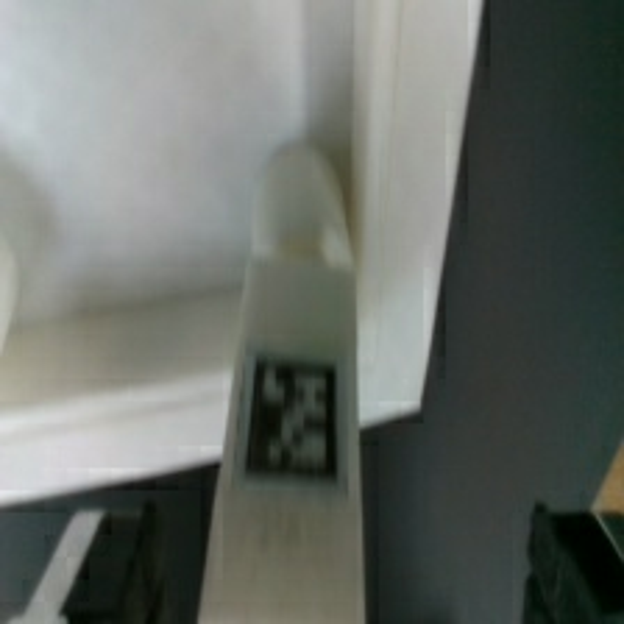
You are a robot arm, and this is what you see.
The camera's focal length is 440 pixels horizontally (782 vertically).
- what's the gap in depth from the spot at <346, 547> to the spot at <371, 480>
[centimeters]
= 16.2
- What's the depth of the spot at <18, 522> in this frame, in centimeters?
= 22.7
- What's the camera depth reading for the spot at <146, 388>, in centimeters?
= 15.7
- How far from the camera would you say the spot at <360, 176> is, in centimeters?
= 14.2
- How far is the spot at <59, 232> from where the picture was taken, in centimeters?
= 15.5
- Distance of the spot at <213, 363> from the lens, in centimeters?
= 16.0
